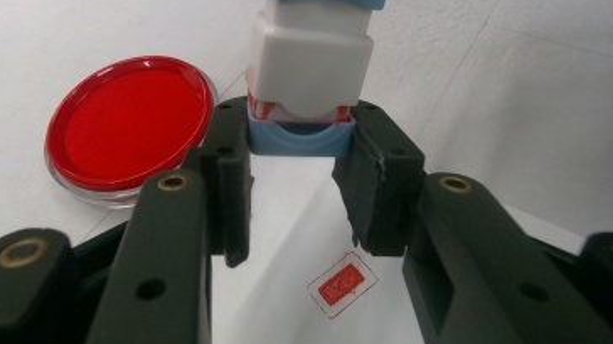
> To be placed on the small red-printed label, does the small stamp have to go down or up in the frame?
down
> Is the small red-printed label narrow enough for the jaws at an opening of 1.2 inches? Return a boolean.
True
